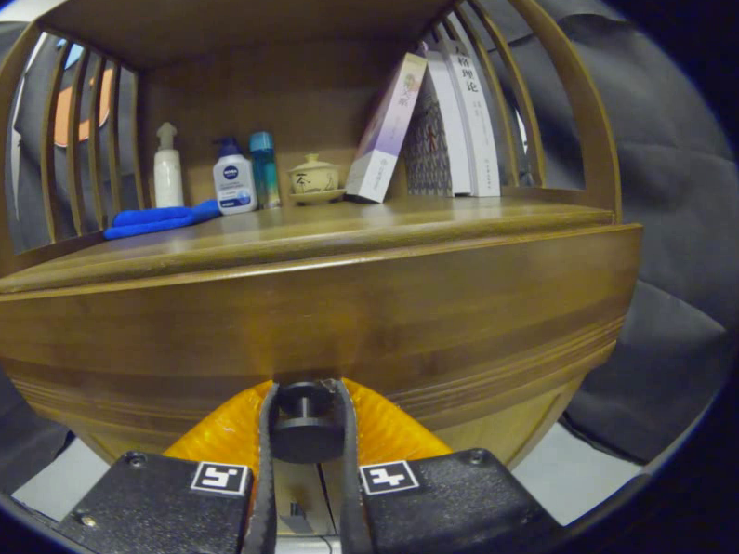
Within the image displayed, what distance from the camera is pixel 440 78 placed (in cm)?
28.3

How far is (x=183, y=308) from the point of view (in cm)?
11.6

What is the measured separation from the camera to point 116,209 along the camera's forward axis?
30.0cm

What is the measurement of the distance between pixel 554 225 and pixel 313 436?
0.18 metres

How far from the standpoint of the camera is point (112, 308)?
106 millimetres

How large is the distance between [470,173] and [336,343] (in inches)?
11.73

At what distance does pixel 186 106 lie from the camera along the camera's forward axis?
1.152ft

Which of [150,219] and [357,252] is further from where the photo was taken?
[150,219]

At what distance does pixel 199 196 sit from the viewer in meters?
0.42

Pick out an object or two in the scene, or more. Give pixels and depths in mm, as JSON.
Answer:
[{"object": "dark round knob", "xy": [305, 434], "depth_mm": 96}]

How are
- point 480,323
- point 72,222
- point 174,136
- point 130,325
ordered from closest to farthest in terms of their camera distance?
point 130,325 < point 480,323 < point 72,222 < point 174,136

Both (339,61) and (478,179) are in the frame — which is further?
(339,61)

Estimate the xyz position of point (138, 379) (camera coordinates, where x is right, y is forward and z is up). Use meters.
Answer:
(-0.125, 0.121, -0.070)

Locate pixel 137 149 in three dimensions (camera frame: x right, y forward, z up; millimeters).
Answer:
(-374, 339, 248)

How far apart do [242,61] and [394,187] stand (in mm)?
373

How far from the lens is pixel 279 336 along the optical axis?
13.0 centimetres

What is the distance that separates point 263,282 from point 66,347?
5.68 inches

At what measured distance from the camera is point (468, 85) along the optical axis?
28.3 centimetres
